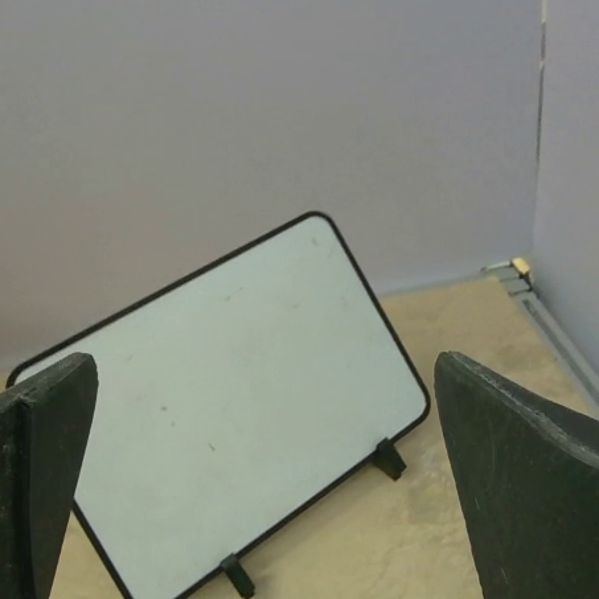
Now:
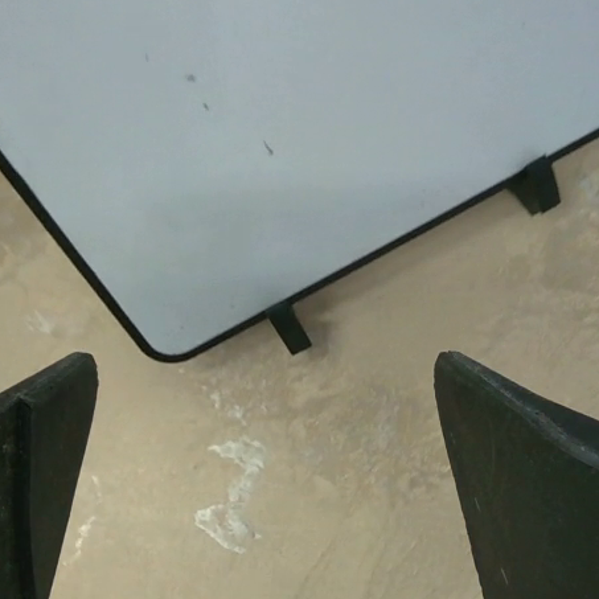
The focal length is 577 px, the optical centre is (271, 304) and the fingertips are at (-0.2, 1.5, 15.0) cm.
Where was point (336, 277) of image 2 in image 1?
[269, 533]
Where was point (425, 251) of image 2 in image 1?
[328, 515]
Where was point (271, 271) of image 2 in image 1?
[221, 532]
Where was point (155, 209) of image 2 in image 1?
[141, 491]
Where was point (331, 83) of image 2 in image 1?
[246, 406]
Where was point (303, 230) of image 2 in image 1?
[240, 500]
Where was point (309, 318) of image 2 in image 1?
[253, 573]
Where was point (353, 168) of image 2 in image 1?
[267, 455]
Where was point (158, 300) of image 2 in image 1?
[142, 563]
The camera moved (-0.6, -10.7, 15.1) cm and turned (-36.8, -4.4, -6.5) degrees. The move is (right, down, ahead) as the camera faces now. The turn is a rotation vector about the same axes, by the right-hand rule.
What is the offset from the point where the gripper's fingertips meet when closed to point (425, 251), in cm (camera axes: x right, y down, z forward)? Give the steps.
Same point in image 1: (328, 515)
Lens distortion: small
Corrected for the turn = (328, 515) rotated by (36.8, 4.4, 6.5) degrees = (370, 139)
Disparity in y = 139 − 251 = -112 px
Pixels from centre = 139 − 304 = -165 px
Depth = (focal length × move down − pixels from centre × move ahead) ÷ disparity = (577 × (-10.7) − (-165) × 15.1) ÷ (-112) = (-6173.9 − (-2491.5)) ÷ (-112) = -3682.4 ÷ (-112) = 32.9 cm
Right of the camera = (x − centre x) × depth ÷ focal length = (425 − 271) × 32.9 ÷ 577 = 8.8 cm
Down from the camera = (y − centre y) × depth ÷ focal length = (251 − 304) × 32.9 ÷ 577 = -3.0 cm
Offset = (right, down, depth) − fingertips = (8.8, -3.0, 32.9) − (-0.2, 1.5, 15.0) = (9.0, -4.5, 17.9) cm
Between the fingers? no
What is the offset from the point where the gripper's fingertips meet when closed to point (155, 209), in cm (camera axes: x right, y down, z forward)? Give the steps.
Same point in image 1: (141, 491)
Lens distortion: small
Corrected for the turn = (141, 491) rotated by (36.8, 4.4, 6.5) degrees = (188, 94)
Disparity in y = 94 − 209 = -115 px
Pixels from centre = 94 − 304 = -210 px
Depth = (focal length × move down − pixels from centre × move ahead) ÷ disparity = (577 × (-10.7) − (-210) × 15.1) ÷ (-115) = (-6173.9 − (-3171)) ÷ (-115) = -3002.9 ÷ (-115) = 26.1 cm
Right of the camera = (x − centre x) × depth ÷ focal length = (155 − 271) × 26.1 ÷ 577 = -5.2 cm
Down from the camera = (y − centre y) × depth ÷ focal length = (209 − 304) × 26.1 ÷ 577 = -4.3 cm
Offset = (right, down, depth) − fingertips = (-5.2, -4.3, 26.1) − (-0.2, 1.5, 15.0) = (-5.0, -5.8, 11.1) cm
Between the fingers? no
